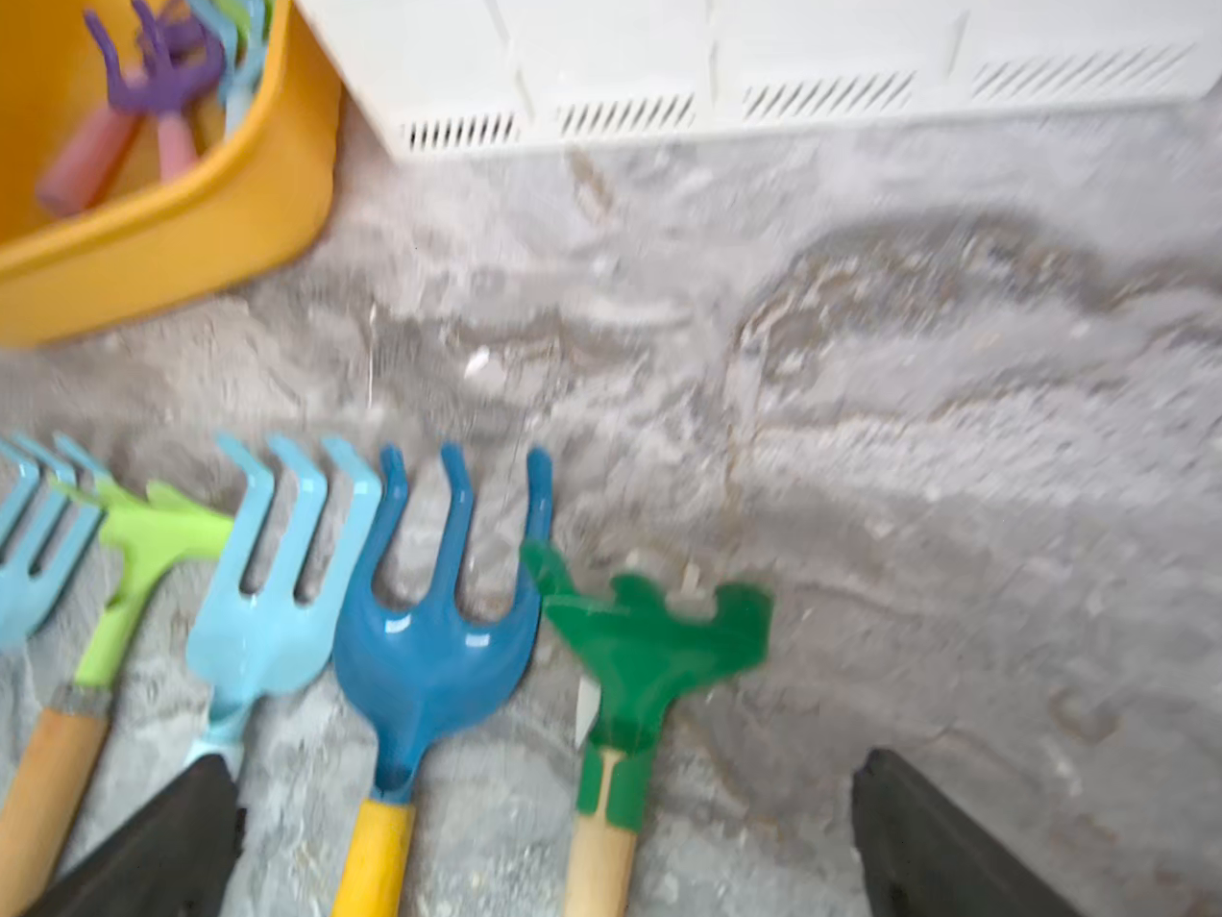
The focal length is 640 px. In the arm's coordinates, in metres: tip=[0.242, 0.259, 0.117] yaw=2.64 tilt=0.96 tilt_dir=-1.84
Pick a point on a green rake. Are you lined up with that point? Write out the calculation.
Green rake: pixel (649, 643)
Spot straight below the gripper: (671, 779)
Offset right in the image ≈ -0.003 m
Offset up in the image ≈ 0.036 m
Image right, in the arm's axes = (cos(yaw), sin(yaw)) = (cos(2.64), sin(2.64)) = (-0.877, 0.481)
Image up, in the arm's axes = (-sin(yaw), cos(yaw)) = (-0.481, -0.877)
Move = offset right × image right + offset up × image up = -0.003 × (-0.877, 0.481) + 0.036 × (-0.481, -0.877) = (-0.015, -0.033) m
Target = tip + move = (0.242, 0.259) + (-0.015, -0.033) = (0.227, 0.226) m
Distance to move = √((-0.015)² + (-0.033)²) = 0.036 m
Lined up (within 0.02 m)? 0.036 ≥ 0.02, so no
